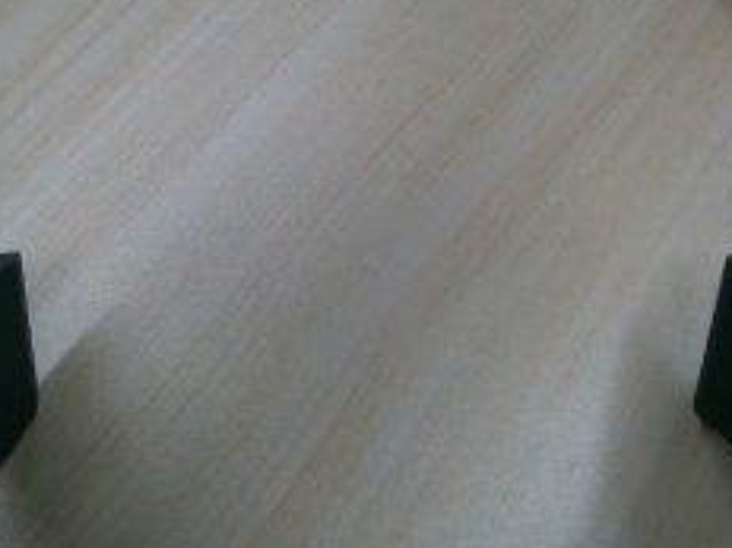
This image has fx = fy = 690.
<question>Estimate depth: the spot at 698,337. Report lengths in cm. Reply in plain English.</question>
<answer>The scene depth at the spot at 698,337 is 10.8 cm.</answer>
<question>Of the spot at 581,87 and the spot at 533,527, which lies nearer to the camera? Reply in plain English.</question>
<answer>Comparing the spot at 581,87 with the spot at 533,527, the nearer to the camera is the spot at 533,527.</answer>
<question>What's the depth to the spot at 568,109? Report lengths in cm. Reply in plain English.</question>
<answer>Seen from the camera, the spot at 568,109 lies at a depth of 12.4 cm.</answer>
